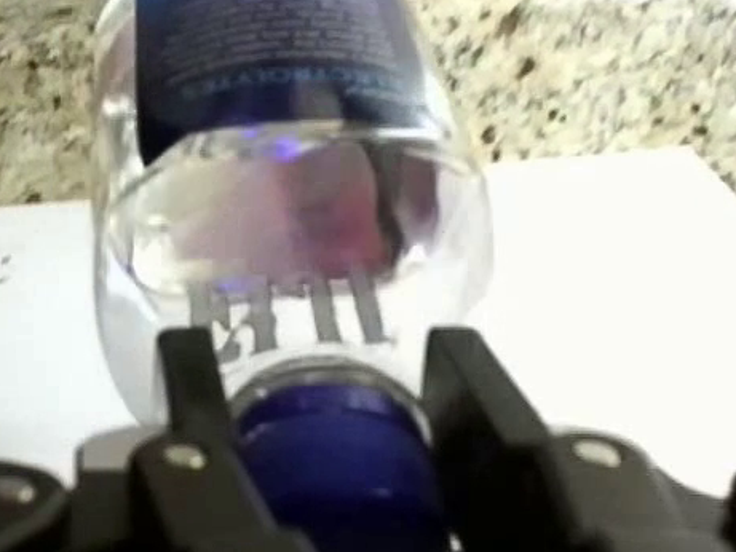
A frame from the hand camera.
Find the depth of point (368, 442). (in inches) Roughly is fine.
6

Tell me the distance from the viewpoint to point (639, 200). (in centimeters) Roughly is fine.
56

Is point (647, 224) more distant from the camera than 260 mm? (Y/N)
Y

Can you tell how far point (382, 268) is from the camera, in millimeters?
179

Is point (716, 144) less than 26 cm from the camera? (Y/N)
N

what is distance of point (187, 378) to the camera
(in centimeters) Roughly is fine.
15

